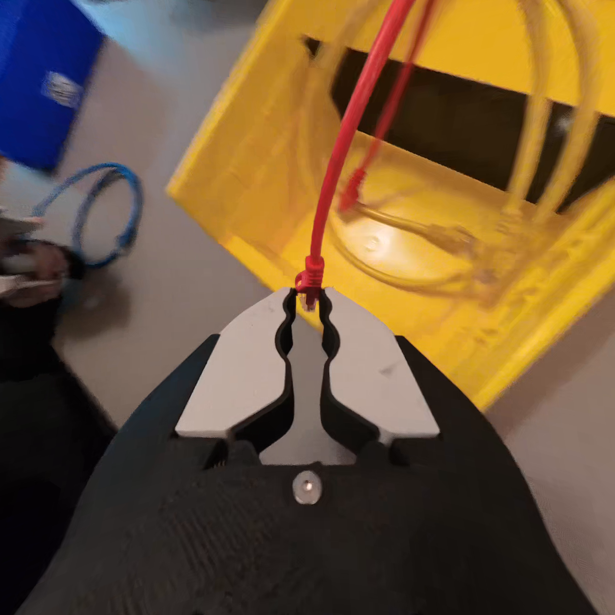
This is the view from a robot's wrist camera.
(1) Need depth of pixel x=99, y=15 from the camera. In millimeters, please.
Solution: 497
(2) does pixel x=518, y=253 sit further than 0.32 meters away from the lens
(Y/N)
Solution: N.
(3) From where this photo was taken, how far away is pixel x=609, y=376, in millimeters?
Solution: 150
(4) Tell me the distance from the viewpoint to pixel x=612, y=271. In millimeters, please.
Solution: 80
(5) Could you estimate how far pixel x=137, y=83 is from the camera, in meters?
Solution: 0.408
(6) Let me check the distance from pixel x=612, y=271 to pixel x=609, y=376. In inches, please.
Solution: 4.7
